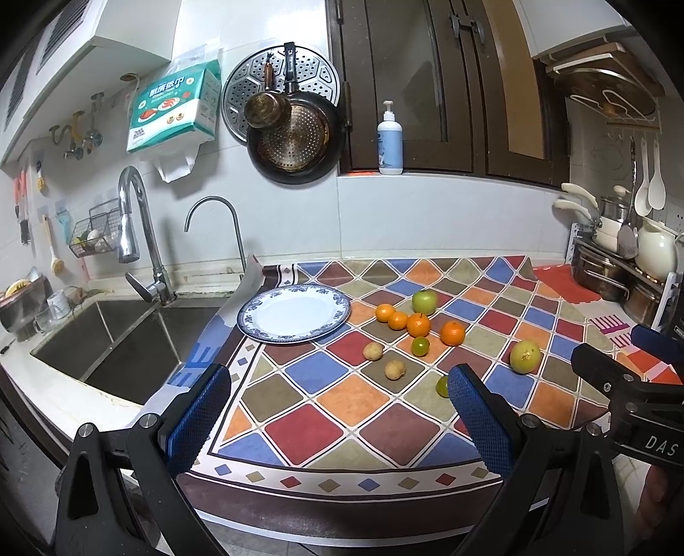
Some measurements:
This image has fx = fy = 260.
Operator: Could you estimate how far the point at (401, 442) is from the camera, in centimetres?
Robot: Estimated at 24.4 cm.
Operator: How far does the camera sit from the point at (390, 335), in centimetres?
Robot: Maybe 42.8 cm.
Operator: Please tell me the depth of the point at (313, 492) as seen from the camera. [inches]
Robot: It's about 7.6 in away.
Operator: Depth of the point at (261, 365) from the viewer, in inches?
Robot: It's roughly 14.8 in from the lens.
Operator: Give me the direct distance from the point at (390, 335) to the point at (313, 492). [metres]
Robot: I'd say 0.283 m.
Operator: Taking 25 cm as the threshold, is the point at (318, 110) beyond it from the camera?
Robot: yes
